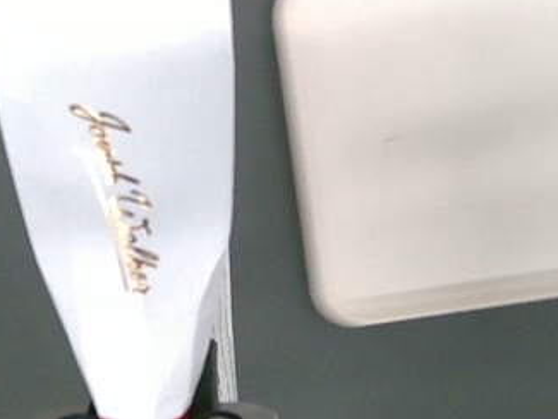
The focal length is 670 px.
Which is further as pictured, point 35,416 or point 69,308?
point 35,416

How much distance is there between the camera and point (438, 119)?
476mm

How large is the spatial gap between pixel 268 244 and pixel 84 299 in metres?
0.38

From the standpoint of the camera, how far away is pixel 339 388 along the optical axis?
1.778 feet

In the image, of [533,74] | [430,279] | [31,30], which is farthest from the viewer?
[430,279]

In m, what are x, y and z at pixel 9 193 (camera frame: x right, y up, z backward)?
(-0.198, 0.012, -0.472)

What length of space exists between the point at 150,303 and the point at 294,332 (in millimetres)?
418

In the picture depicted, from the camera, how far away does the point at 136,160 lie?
0.347 feet

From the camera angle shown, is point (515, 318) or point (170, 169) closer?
point (170, 169)

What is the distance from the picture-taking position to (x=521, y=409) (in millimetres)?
561

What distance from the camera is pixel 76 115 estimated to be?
0.10 meters

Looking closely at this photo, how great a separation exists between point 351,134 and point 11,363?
31.6 cm

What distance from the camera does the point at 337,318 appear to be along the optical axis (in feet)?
1.67

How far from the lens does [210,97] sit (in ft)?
0.35

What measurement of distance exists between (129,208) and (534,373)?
1.679 feet

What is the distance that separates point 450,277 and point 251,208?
0.520 ft

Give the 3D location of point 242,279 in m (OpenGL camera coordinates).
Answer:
(-0.028, -0.051, -0.501)

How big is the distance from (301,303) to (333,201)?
0.273 feet

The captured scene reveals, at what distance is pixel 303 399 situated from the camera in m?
0.54

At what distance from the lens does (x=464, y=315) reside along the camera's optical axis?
0.53 metres

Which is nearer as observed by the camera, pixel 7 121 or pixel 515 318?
pixel 7 121

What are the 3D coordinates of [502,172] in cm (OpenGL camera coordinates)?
(15.7, 2.7, -49.3)

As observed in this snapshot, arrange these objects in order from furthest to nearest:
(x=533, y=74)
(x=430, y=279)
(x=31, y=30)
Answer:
(x=430, y=279) → (x=533, y=74) → (x=31, y=30)
